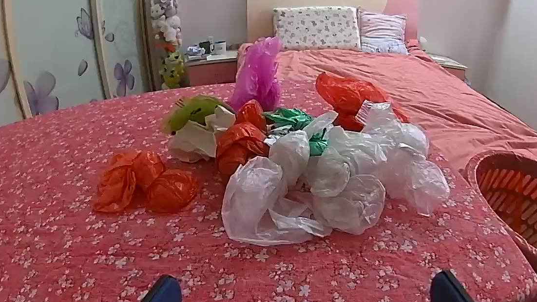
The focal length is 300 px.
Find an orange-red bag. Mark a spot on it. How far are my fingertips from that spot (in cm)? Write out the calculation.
Where the fingertips would meet: at (306, 269), depth ≈ 13.1 cm
Orange-red bag: at (241, 141), depth ≈ 29.3 cm
Ahead = object depth − fingertip depth = 29.3 − 13.1 = 16.2 cm
Right of the fingertips ≈ -6.5 cm
Down from the fingertips ≈ -8.4 cm
Distance = √(ahead² + right² + down²) = √(16.2² + (-6.5)² + (-8.4)²) = 19.4 cm
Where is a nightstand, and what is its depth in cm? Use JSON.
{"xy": [211, 69], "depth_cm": 203.1}
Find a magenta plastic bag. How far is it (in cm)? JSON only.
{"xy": [255, 83], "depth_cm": 41.1}
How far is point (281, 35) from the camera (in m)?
2.041
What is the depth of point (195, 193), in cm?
31.1
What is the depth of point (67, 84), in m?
1.089
